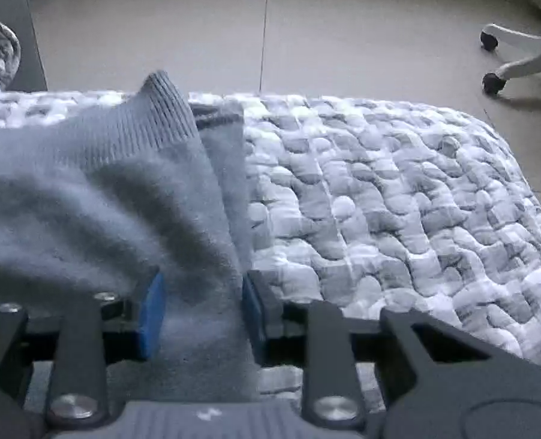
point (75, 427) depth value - 5.2 cm.
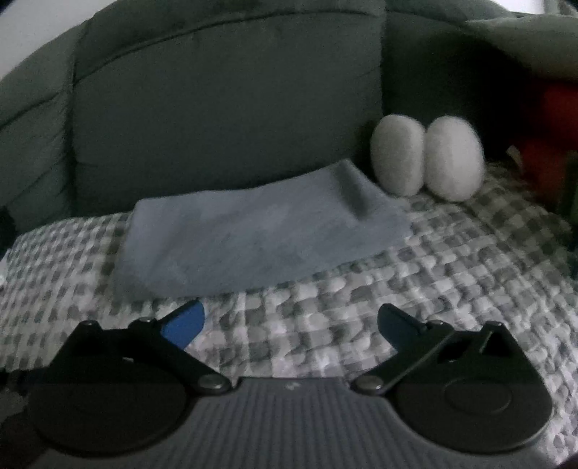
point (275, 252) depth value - 25.7 cm.
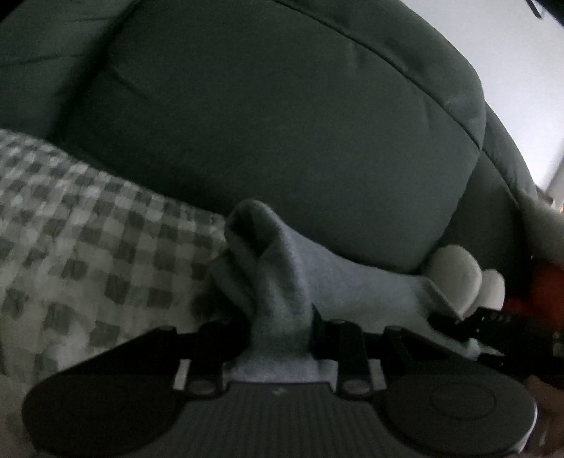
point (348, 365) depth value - 7.0 cm.
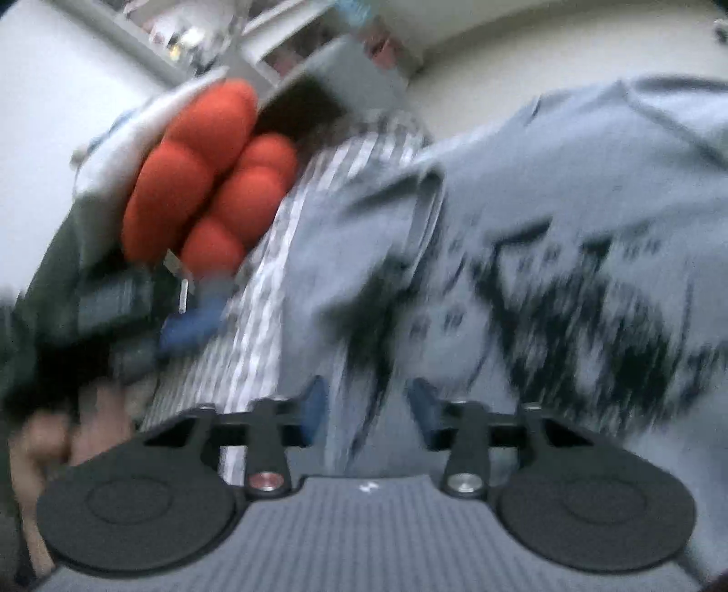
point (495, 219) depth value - 22.0 cm.
